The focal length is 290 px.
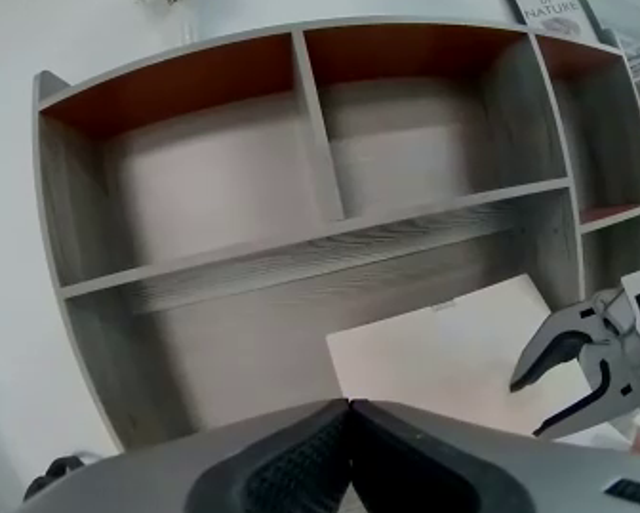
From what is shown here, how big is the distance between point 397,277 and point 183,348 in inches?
13.18

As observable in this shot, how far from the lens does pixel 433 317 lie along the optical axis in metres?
0.325

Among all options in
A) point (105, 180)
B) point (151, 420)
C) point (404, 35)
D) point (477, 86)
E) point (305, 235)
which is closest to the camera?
point (305, 235)

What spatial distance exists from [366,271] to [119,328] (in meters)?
0.351

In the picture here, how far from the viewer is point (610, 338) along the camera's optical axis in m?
0.162

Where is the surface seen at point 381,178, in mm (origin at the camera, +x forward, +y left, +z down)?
(421, -92, -119)

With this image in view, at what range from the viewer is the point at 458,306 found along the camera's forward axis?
336 millimetres

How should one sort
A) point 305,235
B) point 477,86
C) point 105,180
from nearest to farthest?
point 305,235 < point 105,180 < point 477,86

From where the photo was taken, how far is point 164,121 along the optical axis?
38.9 cm

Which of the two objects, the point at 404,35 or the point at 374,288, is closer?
the point at 404,35

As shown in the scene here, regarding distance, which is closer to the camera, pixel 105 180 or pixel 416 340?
pixel 416 340

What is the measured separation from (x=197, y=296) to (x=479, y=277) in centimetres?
43.3

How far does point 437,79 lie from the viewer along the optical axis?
41.9 centimetres

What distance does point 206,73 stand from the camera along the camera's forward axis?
12.12 inches

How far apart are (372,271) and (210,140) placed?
30.5cm

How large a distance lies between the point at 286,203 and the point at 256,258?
3.70 inches

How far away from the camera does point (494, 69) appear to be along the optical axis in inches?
14.82

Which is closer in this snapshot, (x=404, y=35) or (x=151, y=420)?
(x=404, y=35)

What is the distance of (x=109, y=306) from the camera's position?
33.8 centimetres

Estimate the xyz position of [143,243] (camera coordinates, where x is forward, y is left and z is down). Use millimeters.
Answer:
(398, 261, -20)

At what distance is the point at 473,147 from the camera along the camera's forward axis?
429 mm

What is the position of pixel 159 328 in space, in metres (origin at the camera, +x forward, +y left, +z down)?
(0.398, 0.240, 0.106)

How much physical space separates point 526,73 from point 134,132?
587 millimetres
